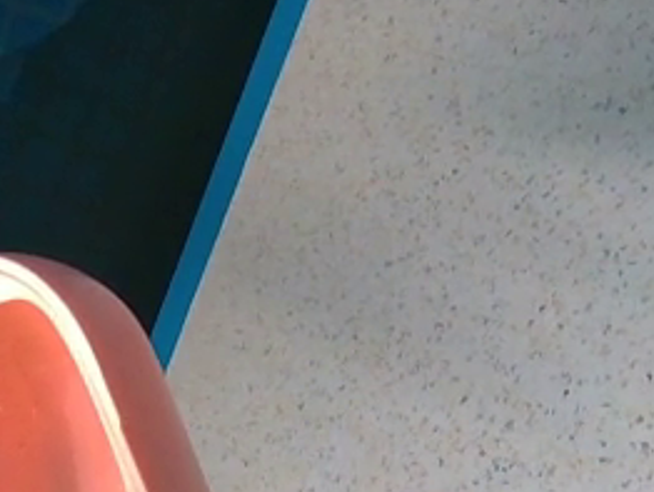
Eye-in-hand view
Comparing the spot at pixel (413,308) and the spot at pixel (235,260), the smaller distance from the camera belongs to the spot at pixel (413,308).
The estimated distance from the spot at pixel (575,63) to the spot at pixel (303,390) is 8.1 inches.
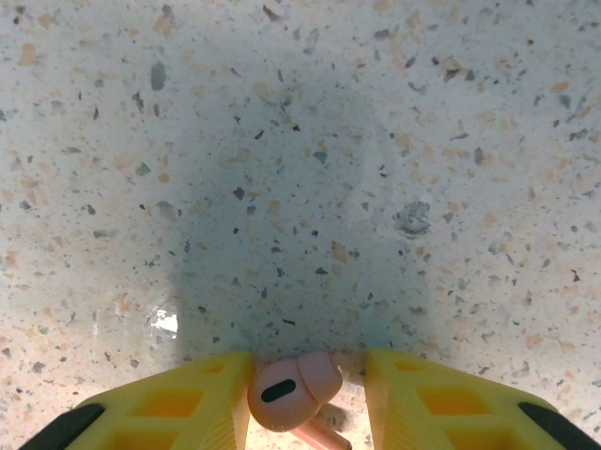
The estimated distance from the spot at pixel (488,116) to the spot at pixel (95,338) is 4.2 inches.
